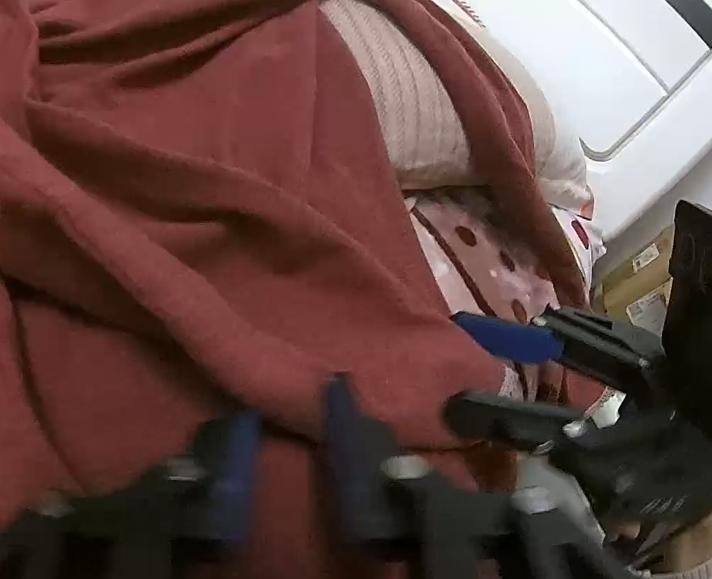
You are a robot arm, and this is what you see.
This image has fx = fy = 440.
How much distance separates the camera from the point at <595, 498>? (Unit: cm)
About 12.1 centimeters
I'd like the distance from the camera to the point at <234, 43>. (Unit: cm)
About 18.7 centimeters
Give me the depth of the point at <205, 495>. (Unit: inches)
About 2.9 inches
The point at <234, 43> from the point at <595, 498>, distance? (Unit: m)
About 0.252 meters
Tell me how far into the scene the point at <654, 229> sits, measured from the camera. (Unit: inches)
About 19.6 inches
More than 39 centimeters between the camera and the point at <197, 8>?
Nope
